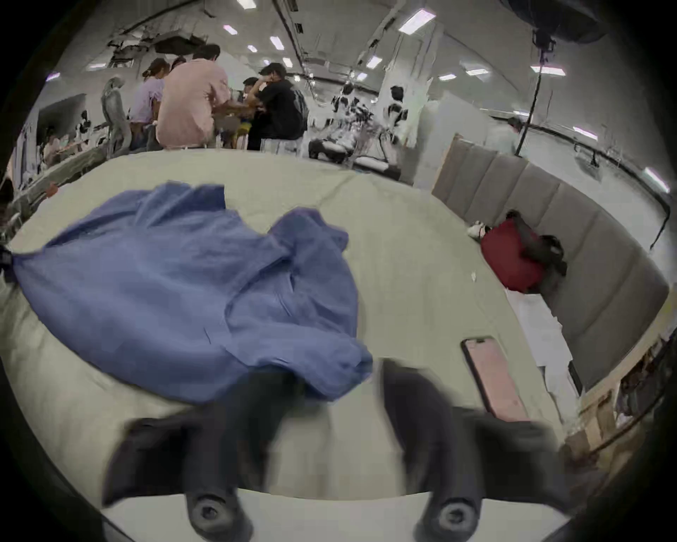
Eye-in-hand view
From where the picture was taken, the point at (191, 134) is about 2.9 ft away.
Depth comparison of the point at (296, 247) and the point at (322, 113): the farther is the point at (322, 113).
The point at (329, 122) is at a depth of 9.9 ft.
